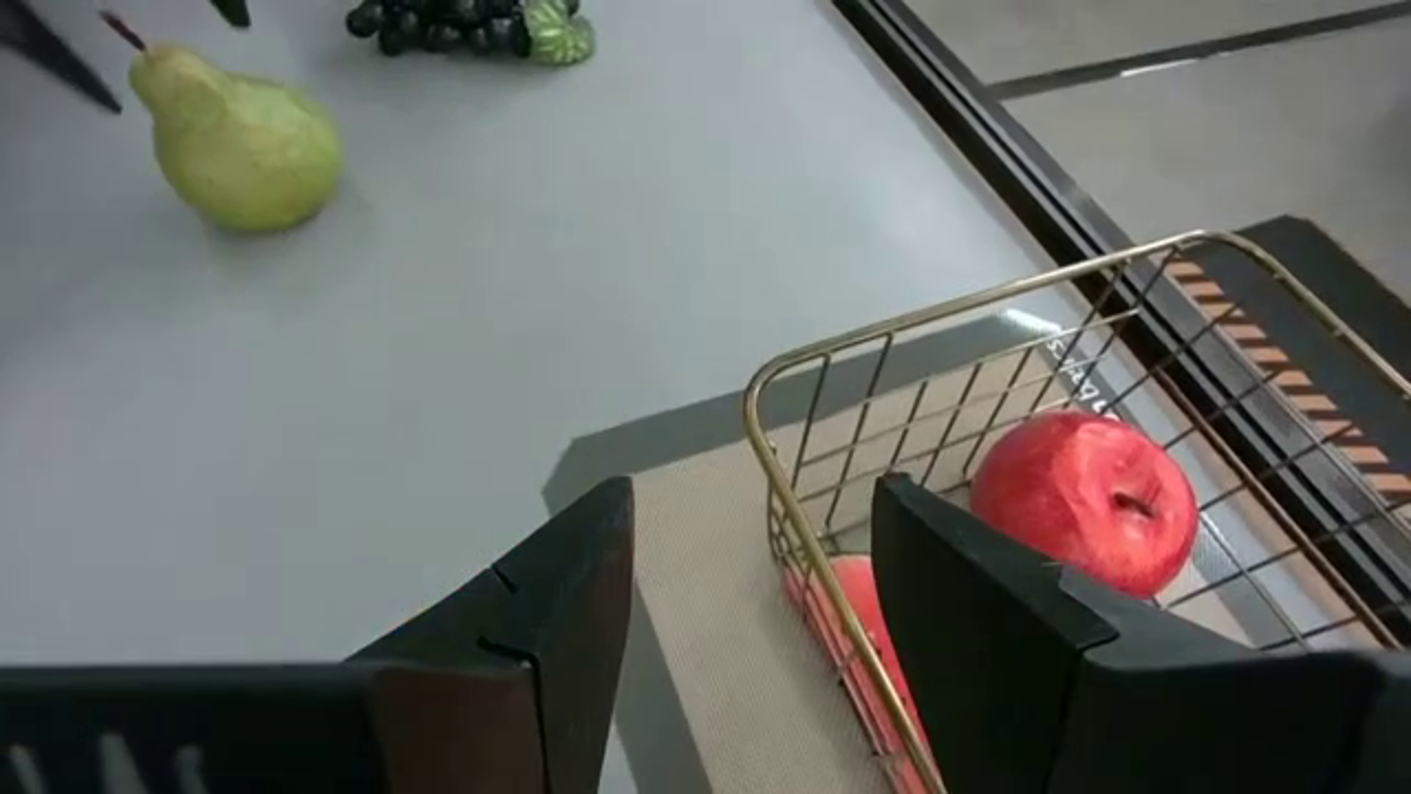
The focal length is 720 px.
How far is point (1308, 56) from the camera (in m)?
2.21
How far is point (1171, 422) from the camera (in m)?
0.37
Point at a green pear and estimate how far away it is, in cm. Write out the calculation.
Position in the image: (243, 133)
Endpoints: (201, 211), (251, 77)
Apparent size = √((251 − 201)² + (211 − 77)²) = 143 px
Physical size ≈ 6.9 cm
Depth = focal length × physical size / apparent size = 720 × 6.9 / 143 = 34.7 cm
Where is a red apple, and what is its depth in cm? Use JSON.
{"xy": [1081, 488], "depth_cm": 26.4}
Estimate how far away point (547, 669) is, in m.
0.06
